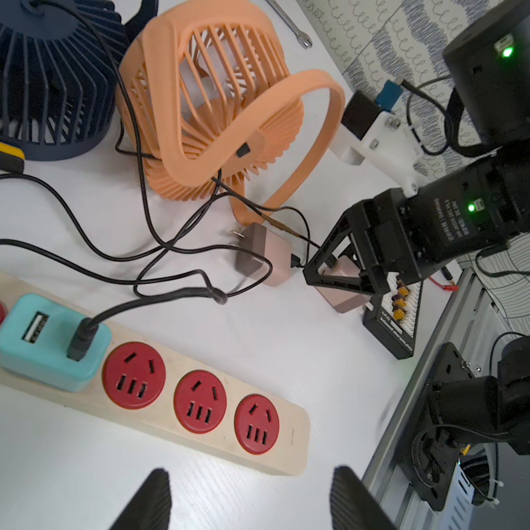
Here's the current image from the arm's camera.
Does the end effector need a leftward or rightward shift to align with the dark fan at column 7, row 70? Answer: left
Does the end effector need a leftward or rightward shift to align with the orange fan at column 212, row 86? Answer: left
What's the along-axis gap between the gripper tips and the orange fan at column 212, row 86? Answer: 198mm
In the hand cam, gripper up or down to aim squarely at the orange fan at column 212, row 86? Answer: up
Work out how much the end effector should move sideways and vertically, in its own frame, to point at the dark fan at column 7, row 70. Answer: left 135mm, up 107mm
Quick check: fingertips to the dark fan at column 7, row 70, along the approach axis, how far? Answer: 157mm
